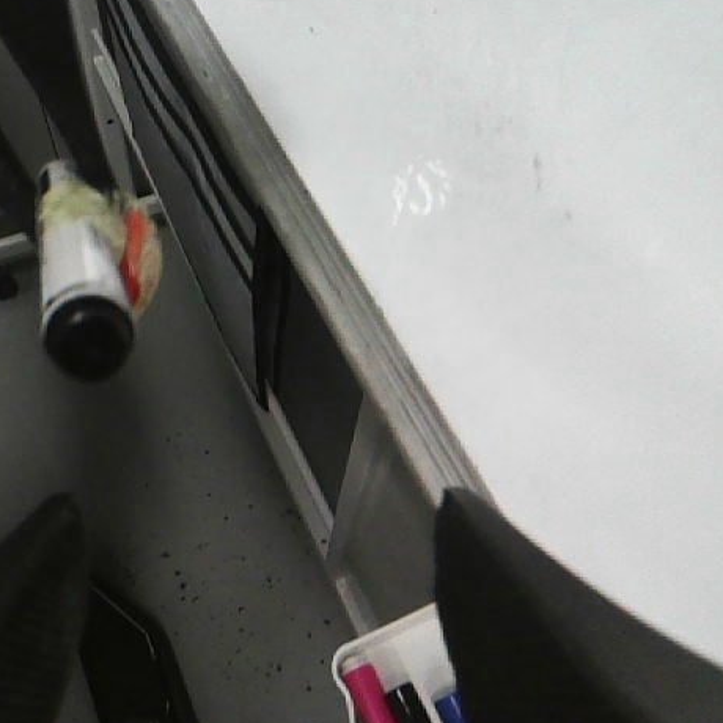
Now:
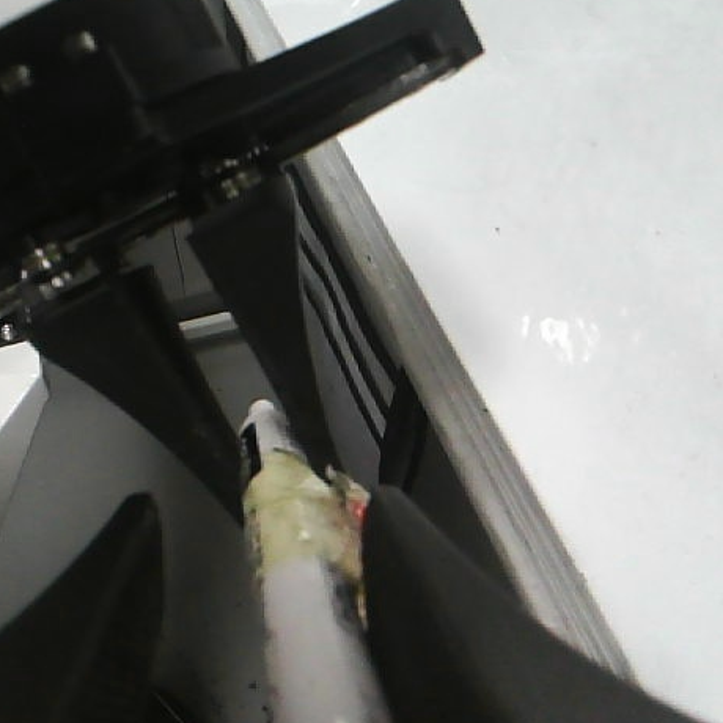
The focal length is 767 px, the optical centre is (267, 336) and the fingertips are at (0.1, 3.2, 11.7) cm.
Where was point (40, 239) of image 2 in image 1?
out of view
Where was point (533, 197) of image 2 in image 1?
out of view
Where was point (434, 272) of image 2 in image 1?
[261, 78]
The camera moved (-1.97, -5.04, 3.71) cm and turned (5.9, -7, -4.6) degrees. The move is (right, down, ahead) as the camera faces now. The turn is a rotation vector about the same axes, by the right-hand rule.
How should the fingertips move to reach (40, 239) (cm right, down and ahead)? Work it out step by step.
Match in image 1: out of view, so can't triangulate
Depth by eye ≈ 15.1 cm
Right of the camera = (x - centre x) * depth / focal length = (40 - 267) * 15.1 / 767 = -4.5 cm
Down from the camera = (y - centre y) * depth / focal length = (239 - 336) * 15.1 / 767 = -1.9 cm
From the fingertips = (right, down, depth) - fingertips = (-4.5, -1.9, 15.1) - (0.1, 3.2, 11.7) = (-4.6, -5.1, 3.4) cm
Between the fingers? no
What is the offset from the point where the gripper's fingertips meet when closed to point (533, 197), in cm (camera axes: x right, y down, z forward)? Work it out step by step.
Match in image 1: out of view, so can't triangulate
Depth by eye ≈ 28.4 cm
Right of the camera = (x - centre x) * depth / focal length = (533 - 267) * 28.4 / 767 = 9.8 cm
Down from the camera = (y - centre y) * depth / focal length = (197 - 336) * 28.4 / 767 = -5.1 cm
From the fingertips = (right, down, depth) - fingertips = (9.8, -5.1, 28.4) - (0.1, 3.2, 11.7) = (9.7, -8.3, 16.7) cm
Between the fingers? no
